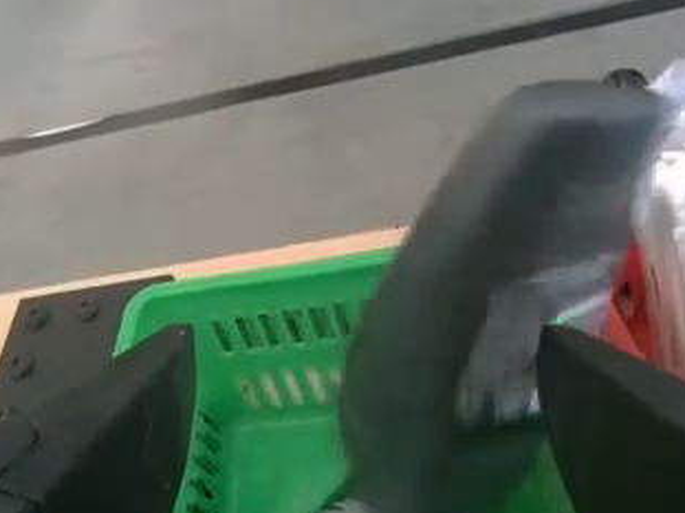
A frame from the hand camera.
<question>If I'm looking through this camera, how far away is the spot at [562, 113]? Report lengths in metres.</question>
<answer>Estimated at 0.098 metres.</answer>
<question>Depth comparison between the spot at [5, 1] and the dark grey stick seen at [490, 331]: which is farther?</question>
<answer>The spot at [5, 1] sits farther back.</answer>
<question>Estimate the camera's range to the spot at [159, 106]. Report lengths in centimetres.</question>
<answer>That's 198.7 centimetres.</answer>
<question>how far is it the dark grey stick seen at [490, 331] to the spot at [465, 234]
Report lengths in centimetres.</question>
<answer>I'd say 1.8 centimetres.</answer>
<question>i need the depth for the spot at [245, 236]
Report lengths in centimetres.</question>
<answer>156.9 centimetres or so.</answer>
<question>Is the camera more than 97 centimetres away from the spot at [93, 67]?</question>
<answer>yep</answer>
